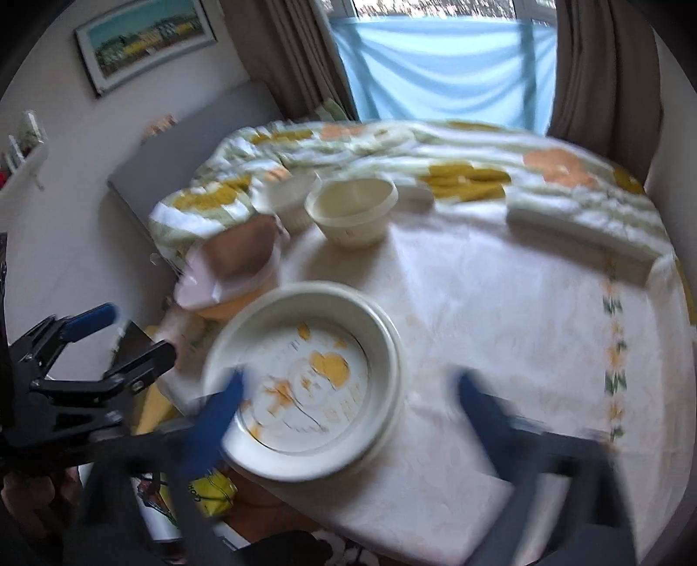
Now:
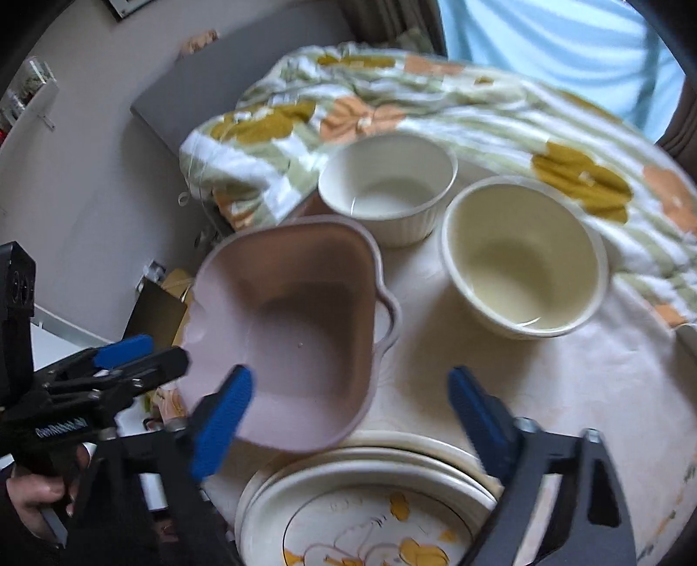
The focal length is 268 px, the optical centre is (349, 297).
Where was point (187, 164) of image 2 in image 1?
[156, 229]
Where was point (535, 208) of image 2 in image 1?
[361, 185]
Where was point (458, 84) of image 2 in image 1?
[359, 141]
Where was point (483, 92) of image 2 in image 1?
[379, 142]
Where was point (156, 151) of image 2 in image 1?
[127, 221]
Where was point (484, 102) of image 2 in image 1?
[381, 149]
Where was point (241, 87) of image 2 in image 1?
[194, 166]
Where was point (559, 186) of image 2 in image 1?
[440, 193]
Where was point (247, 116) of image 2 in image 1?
[201, 190]
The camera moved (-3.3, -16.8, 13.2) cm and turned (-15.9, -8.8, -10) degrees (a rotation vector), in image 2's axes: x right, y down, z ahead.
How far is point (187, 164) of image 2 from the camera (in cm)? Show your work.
Match in image 1: (156, 229)
Lens distortion: too large to triangulate
Estimated depth ≈ 60.0 cm
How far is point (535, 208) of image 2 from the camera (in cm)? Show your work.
Match in image 1: (361, 185)
Lens distortion: too large to triangulate
Estimated depth ≈ 14.8 cm
